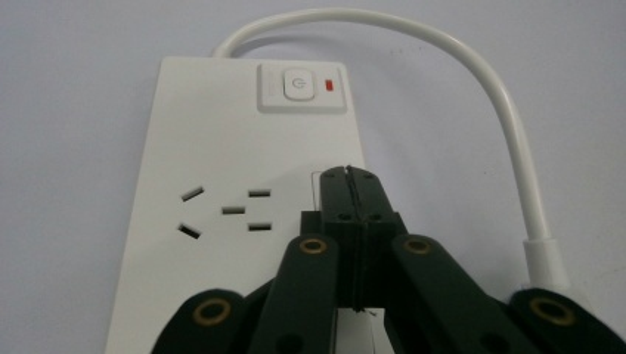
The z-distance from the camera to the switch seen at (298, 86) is 13.9 cm.
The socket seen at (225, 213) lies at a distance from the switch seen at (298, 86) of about 6.4 cm.
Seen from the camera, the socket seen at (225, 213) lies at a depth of 11.0 cm.
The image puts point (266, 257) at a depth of 10.5 cm.
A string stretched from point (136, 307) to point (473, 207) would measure 14.3 cm.
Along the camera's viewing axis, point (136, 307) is 9.3 cm out.
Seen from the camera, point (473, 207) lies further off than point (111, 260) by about 3.1 cm.
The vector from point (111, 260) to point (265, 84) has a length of 9.2 cm.
